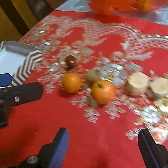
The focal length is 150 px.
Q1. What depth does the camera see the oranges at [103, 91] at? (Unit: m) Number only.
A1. 0.202

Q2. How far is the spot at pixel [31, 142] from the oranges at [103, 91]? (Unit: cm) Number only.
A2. 15.0

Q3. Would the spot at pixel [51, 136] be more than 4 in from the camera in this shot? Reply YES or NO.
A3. YES.

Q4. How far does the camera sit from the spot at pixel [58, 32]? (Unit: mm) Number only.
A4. 393

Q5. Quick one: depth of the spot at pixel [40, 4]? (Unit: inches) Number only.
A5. 34.7

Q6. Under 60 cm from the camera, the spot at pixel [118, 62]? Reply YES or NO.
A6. YES.

